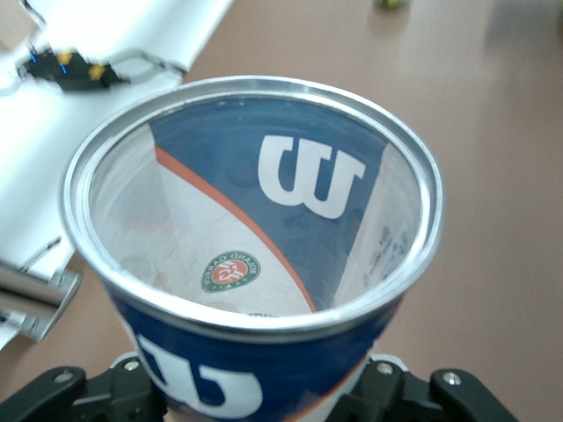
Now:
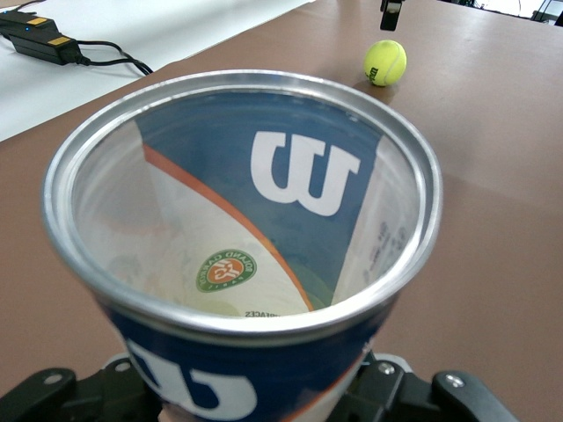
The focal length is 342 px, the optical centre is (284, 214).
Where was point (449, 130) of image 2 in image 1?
[474, 35]
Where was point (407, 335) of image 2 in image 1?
[485, 234]
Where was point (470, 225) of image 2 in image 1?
[514, 128]
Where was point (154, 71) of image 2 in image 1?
[187, 69]
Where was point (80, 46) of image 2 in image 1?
[114, 67]
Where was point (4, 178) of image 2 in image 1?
hidden
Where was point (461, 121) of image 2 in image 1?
[483, 20]
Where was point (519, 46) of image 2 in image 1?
out of view
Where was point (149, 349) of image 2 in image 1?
on the gripper
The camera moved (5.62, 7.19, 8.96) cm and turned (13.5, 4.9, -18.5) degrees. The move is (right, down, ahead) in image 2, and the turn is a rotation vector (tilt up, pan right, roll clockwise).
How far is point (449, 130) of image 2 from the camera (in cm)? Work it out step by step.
In image 1: (474, 35)
Lens distortion: small
Corrected for the turn = (474, 35) rotated by (-13.5, -4.9, 18.5) degrees = (456, 188)
Shift in y = 188 - 130 = 58 px
Pixels from centre = 188 - 214 = -26 px
Depth = (focal length * move down - pixels from centre * move ahead) / shift = (342 * 7.19 - (-26) * 8.96) / 58 = (2458.98 - (-232.96)) / 58 = 2691.94 / 58 = 46.4 cm
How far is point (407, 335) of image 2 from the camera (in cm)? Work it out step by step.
In image 1: (485, 234)
Lens distortion: small
Corrected for the turn = (485, 234) rotated by (-13.5, -4.9, 18.5) degrees = (429, 374)
Shift in y = 374 - 335 = 39 px
Pixels from centre = 374 - 214 = 160 px
Depth = (focal length * move down - pixels from centre * move ahead) / shift = (342 * 7.19 - 160 * 8.96) / 39 = (2458.98 - 1433.6) / 39 = 1025.38 / 39 = 26.3 cm
